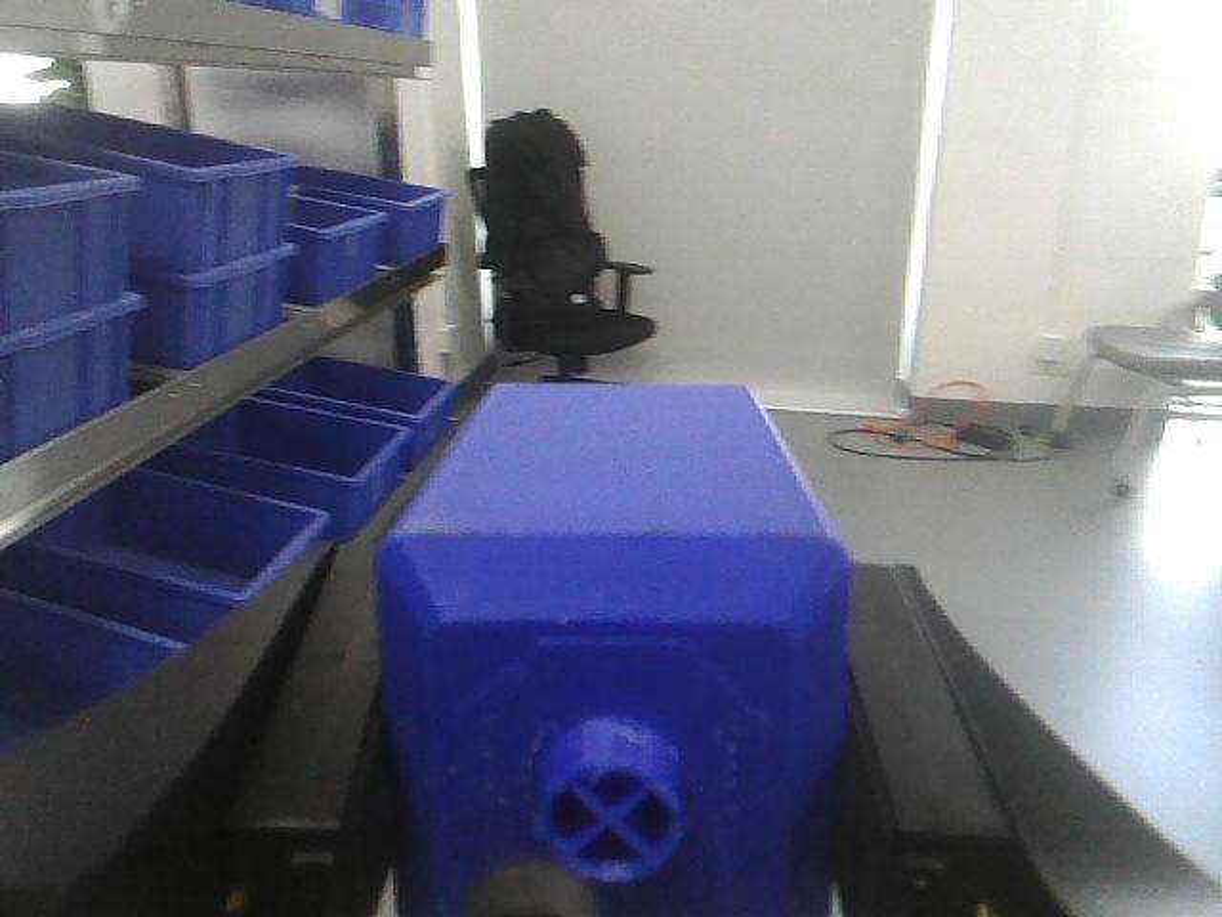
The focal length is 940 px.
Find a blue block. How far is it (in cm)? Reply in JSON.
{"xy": [611, 497], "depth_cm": 9.3}
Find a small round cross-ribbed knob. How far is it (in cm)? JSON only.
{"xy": [608, 799], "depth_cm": 7.7}
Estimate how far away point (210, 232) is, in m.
1.257
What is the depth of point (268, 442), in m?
2.189
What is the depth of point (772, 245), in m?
4.172
